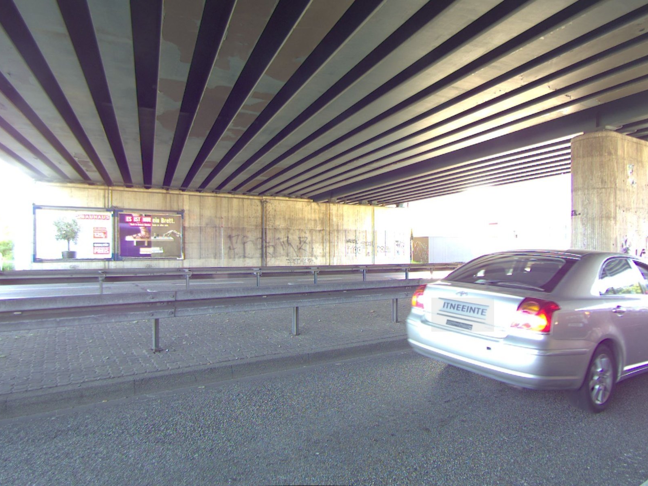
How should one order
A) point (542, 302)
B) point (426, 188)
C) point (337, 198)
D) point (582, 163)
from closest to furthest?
point (542, 302)
point (582, 163)
point (426, 188)
point (337, 198)

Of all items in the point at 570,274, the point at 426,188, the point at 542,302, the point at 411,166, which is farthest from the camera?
the point at 426,188

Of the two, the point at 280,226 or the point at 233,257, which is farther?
the point at 280,226

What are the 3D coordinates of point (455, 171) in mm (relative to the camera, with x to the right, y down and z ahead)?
(7005, -3645, 21547)

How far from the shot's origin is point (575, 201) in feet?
42.0

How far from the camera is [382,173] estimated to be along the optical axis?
970 inches

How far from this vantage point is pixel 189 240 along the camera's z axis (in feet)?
81.3

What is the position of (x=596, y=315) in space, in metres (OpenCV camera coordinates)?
(2.46, 0.63, 3.69)

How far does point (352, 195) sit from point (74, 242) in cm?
1960

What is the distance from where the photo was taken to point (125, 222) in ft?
74.7

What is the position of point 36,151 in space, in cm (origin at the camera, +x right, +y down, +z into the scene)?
(-1308, -399, 1768)

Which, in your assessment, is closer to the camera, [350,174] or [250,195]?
[350,174]

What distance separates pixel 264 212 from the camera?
27595mm

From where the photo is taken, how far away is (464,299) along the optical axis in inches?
147

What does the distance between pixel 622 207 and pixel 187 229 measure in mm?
21479

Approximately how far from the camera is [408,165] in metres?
22.1

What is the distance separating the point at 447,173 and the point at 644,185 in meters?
9.40

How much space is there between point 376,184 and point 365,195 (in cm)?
535

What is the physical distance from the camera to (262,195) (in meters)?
27.7

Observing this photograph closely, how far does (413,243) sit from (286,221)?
1532cm

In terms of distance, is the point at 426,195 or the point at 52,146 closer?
the point at 52,146

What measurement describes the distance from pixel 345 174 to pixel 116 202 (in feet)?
43.4

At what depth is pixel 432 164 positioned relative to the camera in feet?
66.6
